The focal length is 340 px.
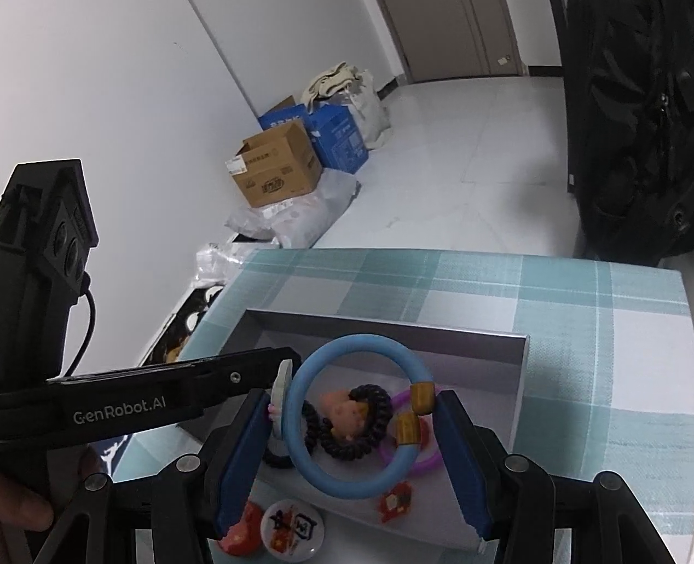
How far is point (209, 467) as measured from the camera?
0.07 metres

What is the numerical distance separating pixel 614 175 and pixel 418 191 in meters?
0.89

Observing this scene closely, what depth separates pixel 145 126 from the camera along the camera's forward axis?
86.5 cm

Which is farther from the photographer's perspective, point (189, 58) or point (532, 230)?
point (189, 58)

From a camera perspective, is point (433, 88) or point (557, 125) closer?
point (557, 125)

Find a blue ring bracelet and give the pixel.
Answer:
[302,456]

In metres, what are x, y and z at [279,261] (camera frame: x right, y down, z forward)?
(-0.073, -0.023, 0.363)

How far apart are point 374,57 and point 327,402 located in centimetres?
236.3

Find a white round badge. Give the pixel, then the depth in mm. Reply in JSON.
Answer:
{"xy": [293, 528], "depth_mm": 158}

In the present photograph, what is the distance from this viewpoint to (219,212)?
116.2cm

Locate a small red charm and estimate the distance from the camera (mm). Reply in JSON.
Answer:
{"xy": [394, 503], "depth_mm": 146}

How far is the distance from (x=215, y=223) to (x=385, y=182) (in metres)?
0.65

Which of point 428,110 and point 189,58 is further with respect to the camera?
point 428,110

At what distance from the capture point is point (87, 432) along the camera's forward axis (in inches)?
2.67

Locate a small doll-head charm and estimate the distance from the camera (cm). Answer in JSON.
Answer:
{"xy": [342, 411], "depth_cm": 18.9}

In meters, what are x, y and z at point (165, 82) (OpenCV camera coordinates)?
(-0.615, -0.690, 0.877)

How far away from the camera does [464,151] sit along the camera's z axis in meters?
1.22

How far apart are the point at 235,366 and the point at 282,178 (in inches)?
41.02

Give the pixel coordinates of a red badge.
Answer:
[241, 528]

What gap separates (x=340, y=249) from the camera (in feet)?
1.11

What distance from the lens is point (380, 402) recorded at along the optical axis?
185 mm

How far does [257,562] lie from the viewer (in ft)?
0.50
